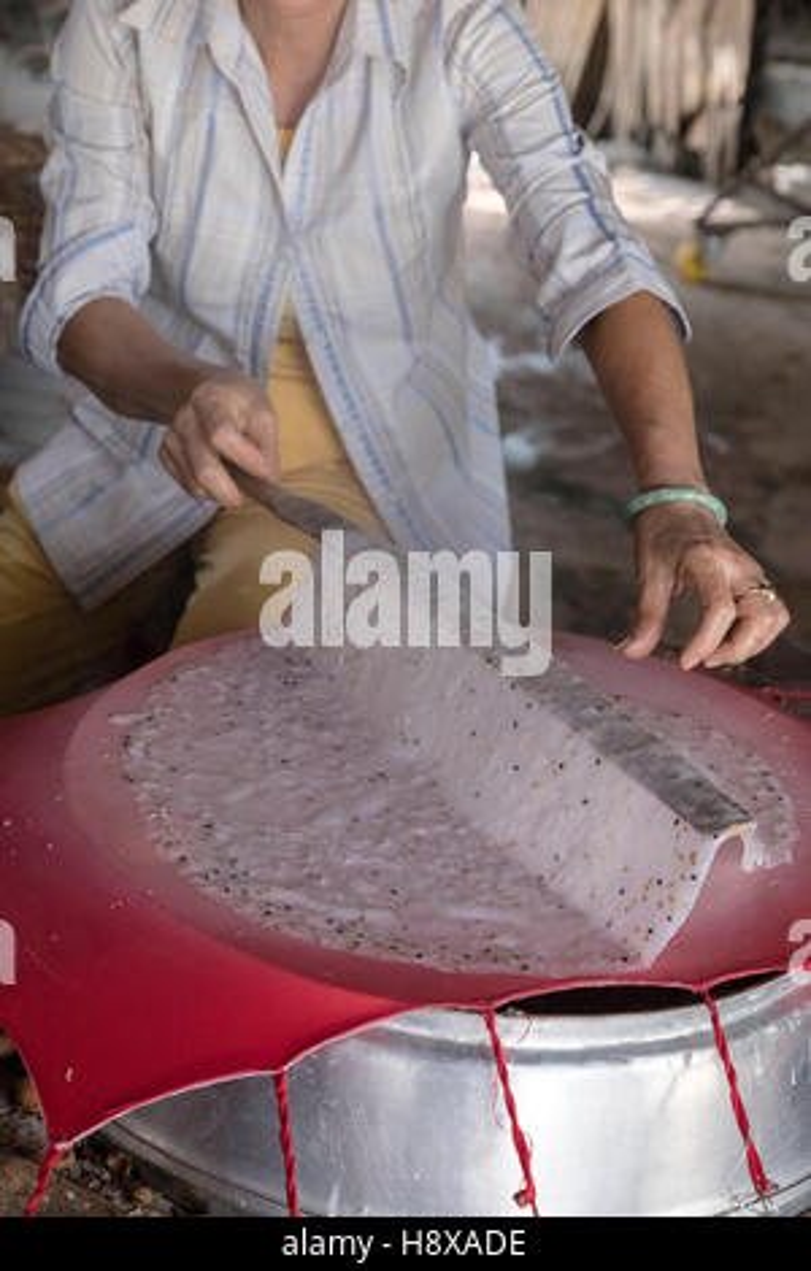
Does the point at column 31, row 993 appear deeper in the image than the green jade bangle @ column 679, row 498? no
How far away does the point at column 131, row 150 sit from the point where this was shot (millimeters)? 1996 millimeters
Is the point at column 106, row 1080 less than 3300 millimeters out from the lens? yes
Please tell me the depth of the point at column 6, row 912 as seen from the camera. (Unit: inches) 60.3 inches
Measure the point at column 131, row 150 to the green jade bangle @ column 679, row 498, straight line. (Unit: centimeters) 60.0 centimeters
